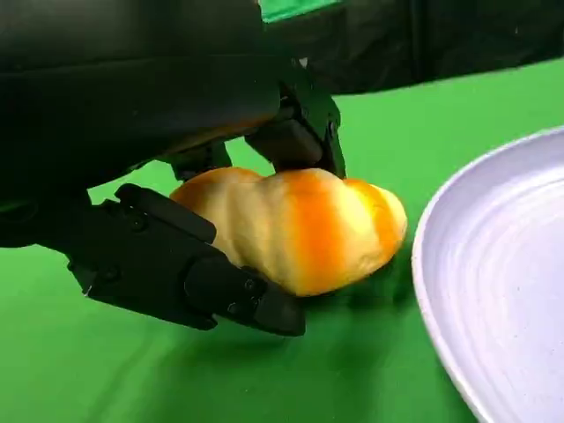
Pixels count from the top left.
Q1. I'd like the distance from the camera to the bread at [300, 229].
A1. Approx. 11.5 cm.

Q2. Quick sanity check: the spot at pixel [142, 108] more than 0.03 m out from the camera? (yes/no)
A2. Yes.

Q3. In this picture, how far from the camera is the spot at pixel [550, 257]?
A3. Approx. 12.8 cm.

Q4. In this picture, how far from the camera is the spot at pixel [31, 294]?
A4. Approx. 21.5 cm.

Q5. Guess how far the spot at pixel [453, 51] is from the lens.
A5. Approx. 61.6 cm.

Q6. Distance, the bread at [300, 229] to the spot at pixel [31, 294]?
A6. Approx. 19.8 cm.

